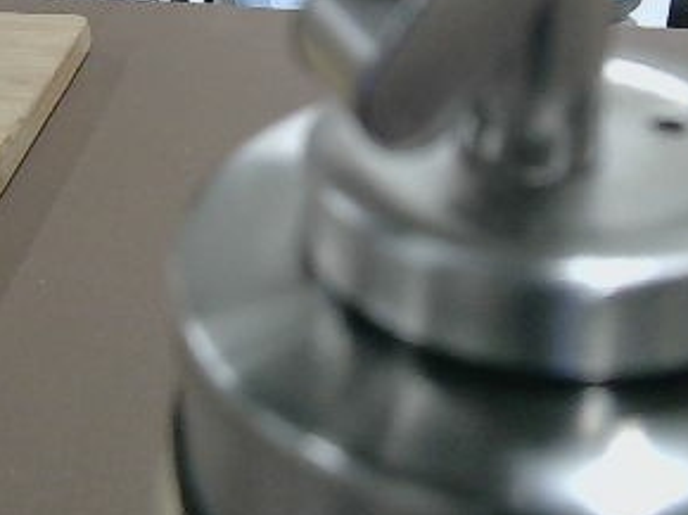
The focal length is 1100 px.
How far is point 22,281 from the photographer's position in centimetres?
36.4

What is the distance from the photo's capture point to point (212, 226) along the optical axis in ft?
0.55

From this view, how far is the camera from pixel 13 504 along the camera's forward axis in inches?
11.34

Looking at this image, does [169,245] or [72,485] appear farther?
[169,245]

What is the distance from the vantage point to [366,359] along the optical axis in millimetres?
143

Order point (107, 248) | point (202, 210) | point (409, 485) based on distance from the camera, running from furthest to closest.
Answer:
point (107, 248), point (202, 210), point (409, 485)

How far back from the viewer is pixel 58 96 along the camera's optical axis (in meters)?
0.46

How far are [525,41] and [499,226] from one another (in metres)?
0.02

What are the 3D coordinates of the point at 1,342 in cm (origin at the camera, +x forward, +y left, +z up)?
(33.8, 10.3, -2.5)

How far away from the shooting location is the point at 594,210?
0.14 metres

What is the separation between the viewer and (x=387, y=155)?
150 mm

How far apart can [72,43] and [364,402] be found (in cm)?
37.8

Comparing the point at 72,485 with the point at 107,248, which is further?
the point at 107,248

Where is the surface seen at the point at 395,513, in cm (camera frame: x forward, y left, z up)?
(13.4, -0.6, -3.0)

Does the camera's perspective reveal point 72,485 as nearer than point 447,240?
No

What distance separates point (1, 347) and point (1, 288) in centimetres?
2.9

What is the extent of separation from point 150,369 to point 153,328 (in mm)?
19

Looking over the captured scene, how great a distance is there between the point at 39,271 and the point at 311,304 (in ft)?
0.79

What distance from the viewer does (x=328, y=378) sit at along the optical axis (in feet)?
0.47

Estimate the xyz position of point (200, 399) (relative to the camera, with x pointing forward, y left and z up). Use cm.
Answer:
(15.2, 1.9, -1.9)

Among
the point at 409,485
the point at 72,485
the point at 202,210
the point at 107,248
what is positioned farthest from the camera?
the point at 107,248

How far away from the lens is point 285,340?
14.7 centimetres

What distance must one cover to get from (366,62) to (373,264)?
0.03m
